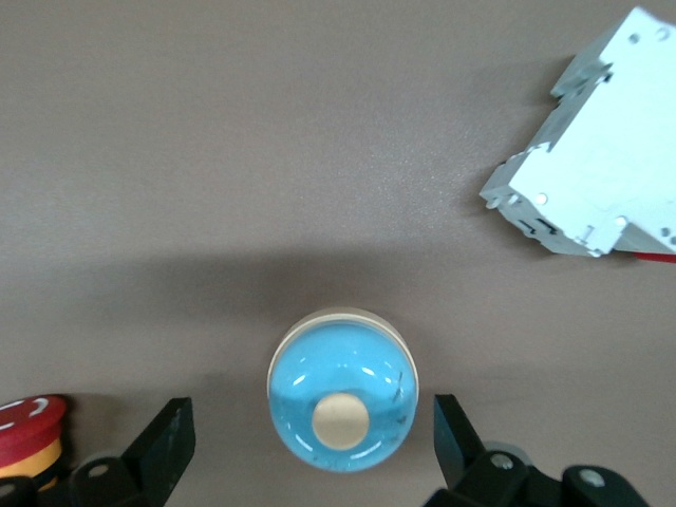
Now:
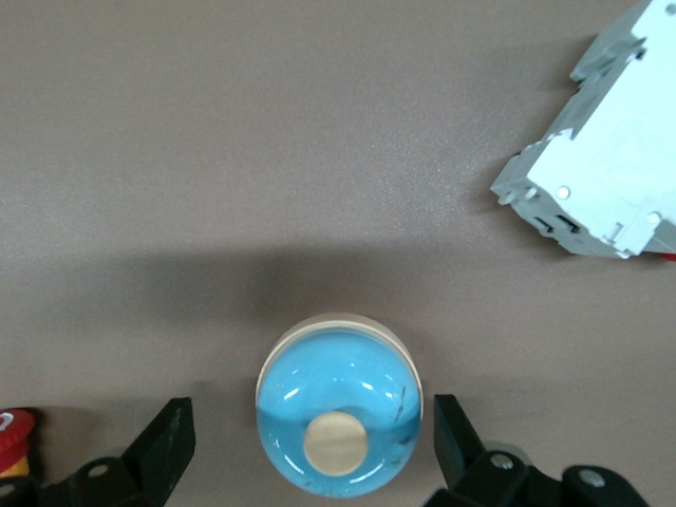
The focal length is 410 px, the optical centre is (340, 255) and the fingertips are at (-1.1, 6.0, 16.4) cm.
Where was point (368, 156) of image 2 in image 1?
[368, 165]
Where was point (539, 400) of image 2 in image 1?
[523, 386]
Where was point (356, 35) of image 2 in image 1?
[357, 55]
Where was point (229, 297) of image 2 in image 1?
[242, 293]
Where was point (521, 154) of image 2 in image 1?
[506, 163]
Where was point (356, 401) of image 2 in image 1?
[358, 385]
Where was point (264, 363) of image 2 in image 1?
[275, 352]
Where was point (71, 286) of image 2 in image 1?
[98, 284]
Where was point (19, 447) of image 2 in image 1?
[52, 430]
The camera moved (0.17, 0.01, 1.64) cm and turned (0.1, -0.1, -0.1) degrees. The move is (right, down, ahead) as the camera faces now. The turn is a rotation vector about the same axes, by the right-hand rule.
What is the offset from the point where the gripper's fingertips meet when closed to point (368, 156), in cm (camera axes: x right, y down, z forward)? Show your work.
Match in image 1: (368, 165)
Lens distortion: small
Corrected for the turn = (368, 165) rotated by (-0.1, 0.1, 0.1) degrees = (369, 166)
Parallax in y = 166 - 156 = 10 px
Pixels from centre = 166 - 255 = -89 px
Depth = (focal length * move down - pixels from centre * move ahead) / parallax = (410 * 0.01 - (-89) * 1.64) / 10 = (4.1 - (-145.96)) / 10 = 150.06 / 10 = 15.0 cm
Right of the camera = (x - centre x) * depth / focal length = (368 - 340) * 15.0 / 410 = 1.0 cm
Down from the camera = (y - centre y) * depth / focal length = (156 - 255) * 15.0 / 410 = -3.6 cm
From the fingertips = (right, down, depth) - fingertips = (1.0, -3.6, 15.0) - (-1.1, 6.0, 16.4) = (2.1, -9.6, -1.4) cm
If I closed now, would that point be between the fingertips? no
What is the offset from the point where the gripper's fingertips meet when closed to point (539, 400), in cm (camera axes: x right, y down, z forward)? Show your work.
Match in image 1: (523, 386)
Lens distortion: small
Corrected for the turn = (523, 386) rotated by (-0.1, 0.1, 0.1) degrees = (524, 387)
Parallax in x = 524 - 539 = -15 px
Pixels from centre = 524 - 340 = 184 px
Depth = (focal length * move right - pixels from centre * move ahead) / parallax = (410 * 0.17 - 184 * 1.64) / (-15) = (69.7 - 301.76) / (-15) = -232.06 / (-15) = 15.5 cm
Right of the camera = (x - centre x) * depth / focal length = (539 - 340) * 15.5 / 410 = 7.5 cm
Down from the camera = (y - centre y) * depth / focal length = (400 - 255) * 15.5 / 410 = 5.5 cm
From the fingertips = (right, down, depth) - fingertips = (7.5, 5.5, 15.5) - (-1.1, 6.0, 16.4) = (8.6, -0.5, -0.9) cm
If I closed now, would that point be between the fingertips? no
